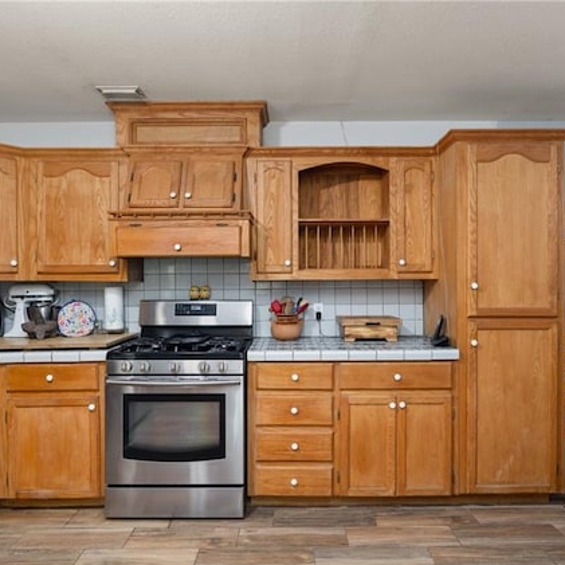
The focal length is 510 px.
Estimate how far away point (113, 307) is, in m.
3.31
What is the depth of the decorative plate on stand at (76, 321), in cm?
326.4
